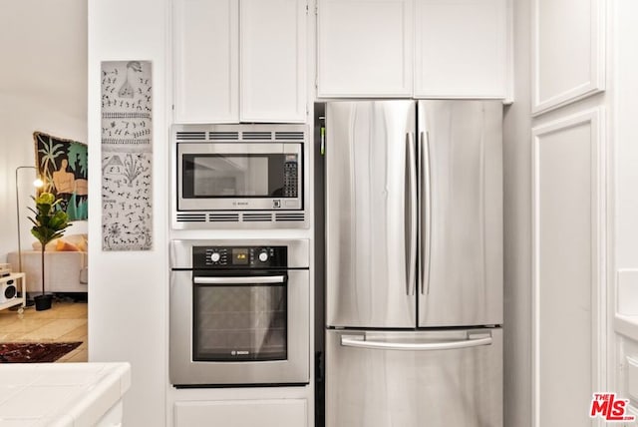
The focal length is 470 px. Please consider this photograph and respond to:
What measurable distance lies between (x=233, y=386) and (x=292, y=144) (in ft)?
3.84

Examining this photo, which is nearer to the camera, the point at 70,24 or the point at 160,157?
the point at 160,157

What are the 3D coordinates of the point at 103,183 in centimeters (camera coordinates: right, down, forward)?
(-101, -14, 220)

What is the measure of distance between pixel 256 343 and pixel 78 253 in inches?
116

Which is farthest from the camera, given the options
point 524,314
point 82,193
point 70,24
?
point 82,193

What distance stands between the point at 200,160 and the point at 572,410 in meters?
1.85

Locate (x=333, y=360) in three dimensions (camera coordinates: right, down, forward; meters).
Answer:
(0.07, 0.68, 2.18)

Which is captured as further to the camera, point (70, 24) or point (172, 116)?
point (70, 24)

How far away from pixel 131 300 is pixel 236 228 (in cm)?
59

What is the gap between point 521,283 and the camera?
216cm

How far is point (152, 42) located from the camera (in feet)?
7.21

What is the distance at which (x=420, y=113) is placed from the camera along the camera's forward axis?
2.16m

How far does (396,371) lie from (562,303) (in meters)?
0.78

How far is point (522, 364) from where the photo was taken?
2141mm

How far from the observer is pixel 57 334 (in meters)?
3.56

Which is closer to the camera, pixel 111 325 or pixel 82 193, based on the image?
pixel 111 325

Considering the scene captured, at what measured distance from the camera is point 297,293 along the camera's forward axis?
2.21 metres

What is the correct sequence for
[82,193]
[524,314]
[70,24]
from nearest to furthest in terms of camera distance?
[524,314], [70,24], [82,193]

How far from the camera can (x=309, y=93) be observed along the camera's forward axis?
2.23 m

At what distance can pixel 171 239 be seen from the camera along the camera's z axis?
7.24 ft

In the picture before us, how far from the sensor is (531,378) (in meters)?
2.04

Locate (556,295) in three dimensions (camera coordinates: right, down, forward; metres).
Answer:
(0.94, 0.32, 1.85)

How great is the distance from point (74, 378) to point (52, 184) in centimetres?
393
